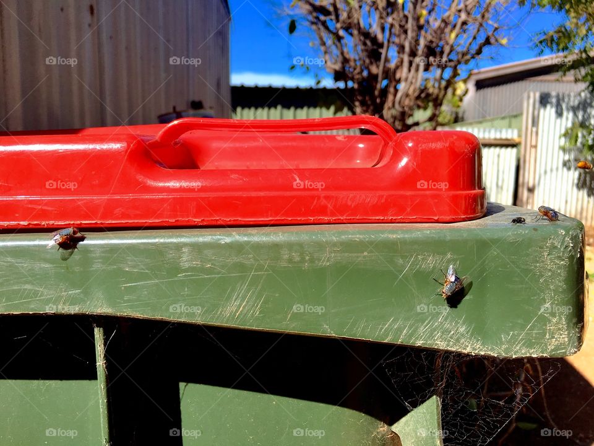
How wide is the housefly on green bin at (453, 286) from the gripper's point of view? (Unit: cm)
About 1.2 centimeters
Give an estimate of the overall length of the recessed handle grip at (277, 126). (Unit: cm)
About 9.6 centimeters
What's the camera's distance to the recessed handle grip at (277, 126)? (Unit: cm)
About 30.4 centimeters
